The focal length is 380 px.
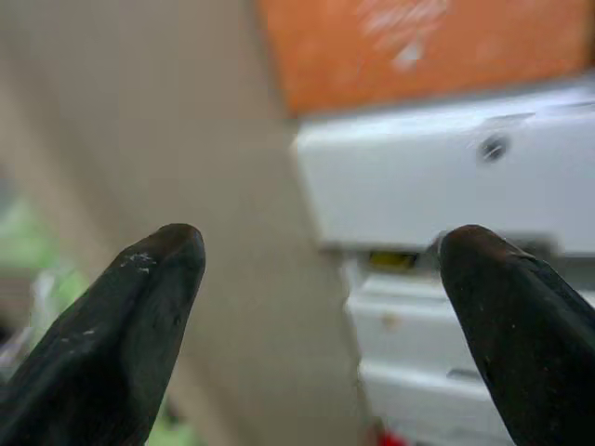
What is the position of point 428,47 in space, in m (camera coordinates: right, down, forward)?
(0.120, -0.163, 0.353)

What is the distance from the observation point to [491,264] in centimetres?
7.6

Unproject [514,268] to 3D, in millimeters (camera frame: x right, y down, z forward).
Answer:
(40, 9, 71)

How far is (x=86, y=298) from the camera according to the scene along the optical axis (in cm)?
6.3

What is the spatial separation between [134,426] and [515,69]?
0.390 m

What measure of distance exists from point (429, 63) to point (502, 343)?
0.347 m

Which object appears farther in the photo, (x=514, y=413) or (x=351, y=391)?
(x=351, y=391)

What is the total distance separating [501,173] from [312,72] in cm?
22.3

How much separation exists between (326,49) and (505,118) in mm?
188

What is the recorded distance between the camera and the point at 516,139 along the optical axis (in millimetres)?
357

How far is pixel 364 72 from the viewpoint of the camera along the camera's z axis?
1.278 ft

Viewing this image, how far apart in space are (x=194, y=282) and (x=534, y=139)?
1.198ft

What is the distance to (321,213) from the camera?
506 mm

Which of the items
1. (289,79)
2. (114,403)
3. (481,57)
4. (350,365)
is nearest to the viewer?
(114,403)

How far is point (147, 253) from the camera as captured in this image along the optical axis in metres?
0.075

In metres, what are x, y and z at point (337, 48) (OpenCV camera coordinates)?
(0.038, -0.177, 0.385)

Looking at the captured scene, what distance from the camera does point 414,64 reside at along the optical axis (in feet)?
1.202

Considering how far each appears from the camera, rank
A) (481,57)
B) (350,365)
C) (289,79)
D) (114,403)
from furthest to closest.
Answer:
(350,365) > (289,79) > (481,57) > (114,403)

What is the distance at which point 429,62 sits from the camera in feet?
1.183

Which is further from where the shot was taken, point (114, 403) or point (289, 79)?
point (289, 79)

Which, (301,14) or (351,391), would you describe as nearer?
(301,14)

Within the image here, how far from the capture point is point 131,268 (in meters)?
0.070
